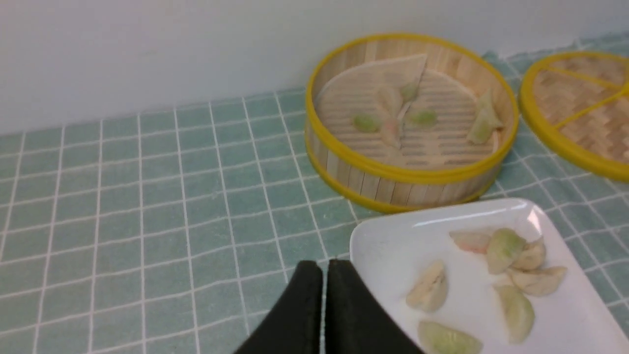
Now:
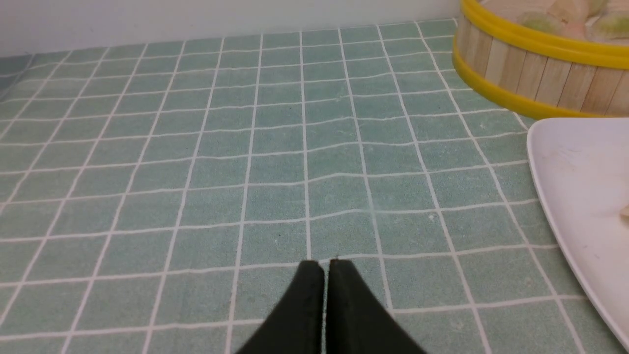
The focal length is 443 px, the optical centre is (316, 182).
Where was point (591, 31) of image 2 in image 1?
[405, 120]
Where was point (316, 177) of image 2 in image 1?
[200, 286]
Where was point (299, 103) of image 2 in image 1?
[180, 202]
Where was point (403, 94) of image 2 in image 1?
[266, 186]
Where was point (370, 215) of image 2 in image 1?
[243, 319]
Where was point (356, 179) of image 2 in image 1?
[231, 284]
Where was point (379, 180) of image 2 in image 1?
[249, 282]
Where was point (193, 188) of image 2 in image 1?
[98, 310]
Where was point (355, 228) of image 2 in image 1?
[232, 332]
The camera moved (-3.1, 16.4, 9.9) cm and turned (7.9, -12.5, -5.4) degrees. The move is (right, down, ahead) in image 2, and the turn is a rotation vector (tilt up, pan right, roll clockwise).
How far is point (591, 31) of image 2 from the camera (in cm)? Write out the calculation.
Same point in image 1: (405, 120)
Lens distortion: small
Corrected for the turn = (405, 120) rotated by (-7.9, 12.5, 5.4) degrees = (514, 193)
Shift in y = 193 - 31 = 162 px
Pixels from centre = 193 - 182 = 11 px
Depth = (focal length · move down - pixels from centre · move ahead) / shift = (443 · 16.4 - 11 · 9.9) / 162 = (7265.2 - 108.9) / 162 = 7156.3 / 162 = 44.2 cm
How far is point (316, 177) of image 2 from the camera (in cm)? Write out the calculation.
Same point in image 1: (200, 286)
Lens distortion: small
Corrected for the turn = (200, 286) rotated by (-7.9, 12.5, 5.4) degrees = (284, 341)
Shift in y = 341 - 177 = 164 px
Pixels from centre = 341 - 182 = 159 px
Depth = (focal length · move down - pixels from centre · move ahead) / shift = (443 · 16.4 - 159 · 9.9) / 164 = (7265.2 - 1574.1) / 164 = 5691.1 / 164 = 34.7 cm
